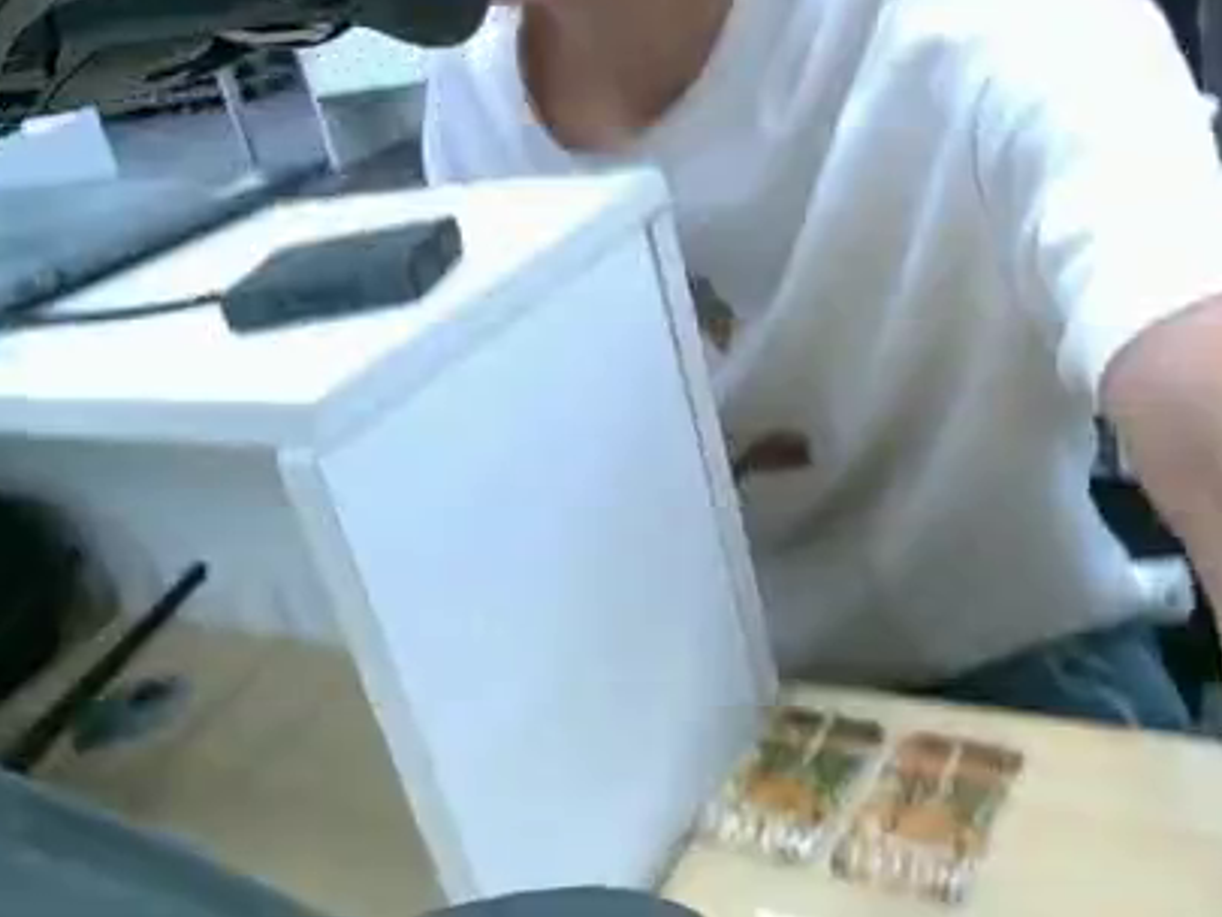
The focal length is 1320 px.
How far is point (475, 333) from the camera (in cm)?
41.4
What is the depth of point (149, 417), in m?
0.396
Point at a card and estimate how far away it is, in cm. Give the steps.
Position in the image: (909, 846)
Opposite edges: (873, 790), (984, 837)
Apparent size = sqrt((984 - 873)^2 + (837 - 790)^2) = 121 px
True size ≈ 4.6 cm
Depth = focal length * true size / apparent size = 1320 * 4.6 / 121 = 50.2 cm
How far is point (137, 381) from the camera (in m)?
0.412
